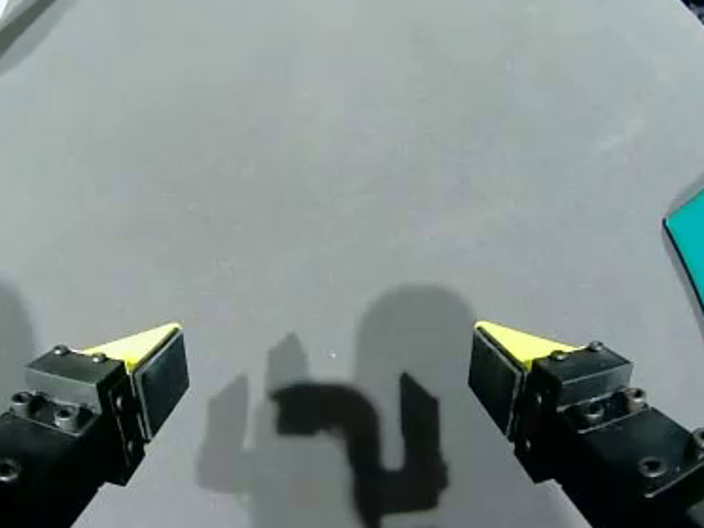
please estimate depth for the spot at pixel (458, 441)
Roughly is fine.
21 centimetres
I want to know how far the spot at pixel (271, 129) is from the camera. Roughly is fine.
27 centimetres
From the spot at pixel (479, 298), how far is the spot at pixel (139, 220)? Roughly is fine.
23 centimetres
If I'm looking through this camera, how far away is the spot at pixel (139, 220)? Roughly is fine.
25 centimetres
